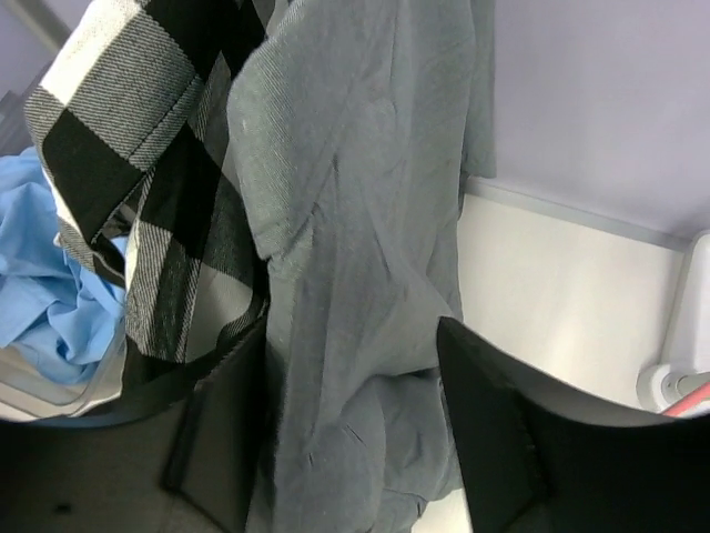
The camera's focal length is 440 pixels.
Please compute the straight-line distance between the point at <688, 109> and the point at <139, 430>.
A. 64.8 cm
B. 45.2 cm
B
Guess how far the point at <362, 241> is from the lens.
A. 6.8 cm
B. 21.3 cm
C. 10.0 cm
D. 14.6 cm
D
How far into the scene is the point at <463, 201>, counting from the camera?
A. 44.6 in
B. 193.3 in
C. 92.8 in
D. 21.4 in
D
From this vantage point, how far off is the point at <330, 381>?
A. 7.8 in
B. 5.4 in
B
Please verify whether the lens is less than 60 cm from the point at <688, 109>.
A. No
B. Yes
B
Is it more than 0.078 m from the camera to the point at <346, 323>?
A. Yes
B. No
A
